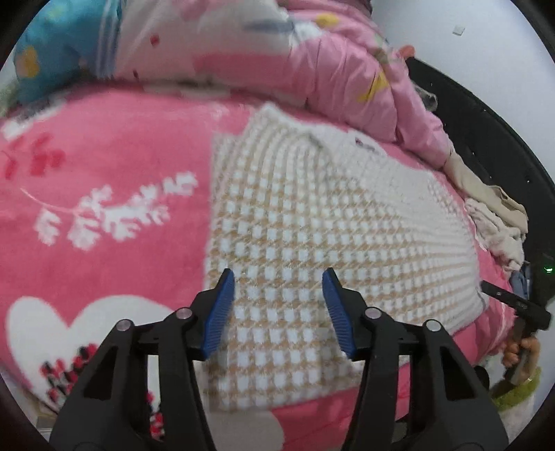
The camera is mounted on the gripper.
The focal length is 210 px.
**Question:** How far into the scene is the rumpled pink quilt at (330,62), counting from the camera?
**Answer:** Approximately 33.3 centimetres.

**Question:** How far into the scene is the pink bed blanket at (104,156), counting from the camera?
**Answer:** Approximately 18.1 centimetres.

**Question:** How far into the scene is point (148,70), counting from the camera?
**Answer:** Approximately 28.3 centimetres.

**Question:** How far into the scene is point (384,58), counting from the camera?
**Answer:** Approximately 36.6 centimetres.

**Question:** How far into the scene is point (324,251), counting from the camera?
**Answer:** Approximately 15.9 centimetres.

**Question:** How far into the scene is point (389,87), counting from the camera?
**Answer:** Approximately 39.7 centimetres.

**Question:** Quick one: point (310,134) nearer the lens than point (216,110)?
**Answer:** yes

